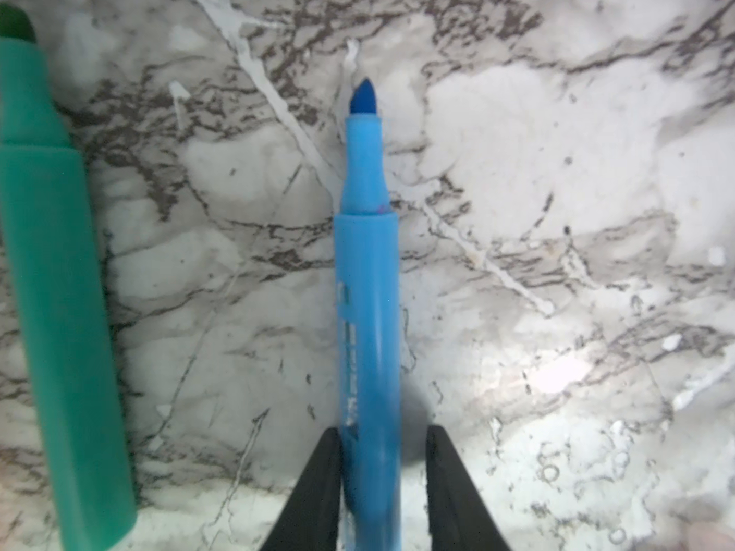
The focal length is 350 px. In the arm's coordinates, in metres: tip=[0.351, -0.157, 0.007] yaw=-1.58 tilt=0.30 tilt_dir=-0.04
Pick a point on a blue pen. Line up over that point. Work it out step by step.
Blue pen: at (368, 303)
Going straight down, the gripper lands at: (380, 441)
Error right in the picture ≈ -0.003 m
Error up in the picture ≈ 0.041 m
Picture right, in the arm's axes = (cos(yaw), sin(yaw)) = (cos(-1.58), sin(-1.58)) = (-0.009, -1.000)
Picture up, in the arm's axes = (-sin(yaw), cos(yaw)) = (1.000, -0.009)
Move = error right × picture right + error up × picture up = -0.003 × (-0.009, -1.000) + 0.041 × (1.000, -0.009) = (0.041, 0.003) m
Goal = tip + move = (0.351, -0.157) + (0.041, 0.003) = (0.392, -0.154) m
Length of the move = √(0.041² + 0.003²) = 0.041 m
Already lined up (within 0.02 m)? 0.041 ≥ 0.02, so no
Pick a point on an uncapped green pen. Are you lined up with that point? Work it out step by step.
Uncapped green pen: at (51, 278)
Going straight down, the gripper lands at: (380, 441)
Error right in the picture ≈ -0.072 m
Error up in the picture ≈ 0.046 m
Picture right, in the arm's axes = (cos(yaw), sin(yaw)) = (cos(-1.58), sin(-1.58)) = (-0.009, -1.000)
Picture up, in the arm's axes = (-sin(yaw), cos(yaw)) = (1.000, -0.009)
Move = error right × picture right + error up × picture up = -0.072 × (-0.009, -1.000) + 0.046 × (1.000, -0.009) = (0.047, 0.072) m
Goal = tip + move = (0.351, -0.157) + (0.047, 0.072) = (0.398, -0.085) m
Length of the move = √(0.047² + 0.072²) = 0.086 m
Lined up (within 0.02 m)? 0.086 ≥ 0.02, so no
